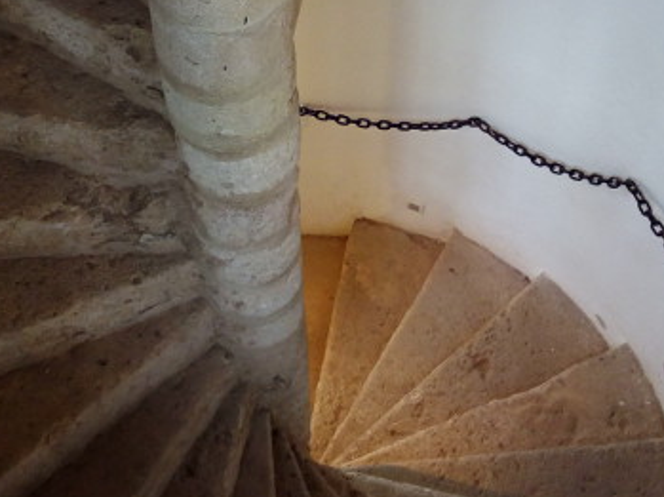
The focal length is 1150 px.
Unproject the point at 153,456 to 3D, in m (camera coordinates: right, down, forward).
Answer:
(-0.51, 0.59, 3.33)

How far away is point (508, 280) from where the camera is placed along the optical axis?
5.93m

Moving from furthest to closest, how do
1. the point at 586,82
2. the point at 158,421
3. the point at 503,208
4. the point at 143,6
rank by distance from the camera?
the point at 503,208 > the point at 586,82 > the point at 158,421 > the point at 143,6

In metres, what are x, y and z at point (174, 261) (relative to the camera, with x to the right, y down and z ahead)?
(-0.45, 0.04, 3.26)

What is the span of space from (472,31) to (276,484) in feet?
6.73

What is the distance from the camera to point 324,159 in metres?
5.93

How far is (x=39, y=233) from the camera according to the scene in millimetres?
3055

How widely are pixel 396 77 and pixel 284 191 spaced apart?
2.28m

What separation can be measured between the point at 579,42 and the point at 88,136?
2305 millimetres

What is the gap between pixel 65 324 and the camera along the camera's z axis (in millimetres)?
3137

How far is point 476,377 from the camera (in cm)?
551

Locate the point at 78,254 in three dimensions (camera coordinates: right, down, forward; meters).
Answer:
(-0.70, 0.01, 3.18)

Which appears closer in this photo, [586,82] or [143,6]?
[143,6]

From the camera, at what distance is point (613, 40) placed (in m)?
4.38

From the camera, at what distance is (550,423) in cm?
527

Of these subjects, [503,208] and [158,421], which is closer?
[158,421]

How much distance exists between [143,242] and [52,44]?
602 mm

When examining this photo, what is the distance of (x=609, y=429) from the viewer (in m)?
5.28

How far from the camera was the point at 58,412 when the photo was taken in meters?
3.14

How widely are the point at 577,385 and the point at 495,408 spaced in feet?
1.30

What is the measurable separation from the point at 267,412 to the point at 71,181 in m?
1.19

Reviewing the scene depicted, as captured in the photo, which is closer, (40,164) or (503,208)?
(40,164)

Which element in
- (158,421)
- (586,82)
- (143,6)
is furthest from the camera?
(586,82)
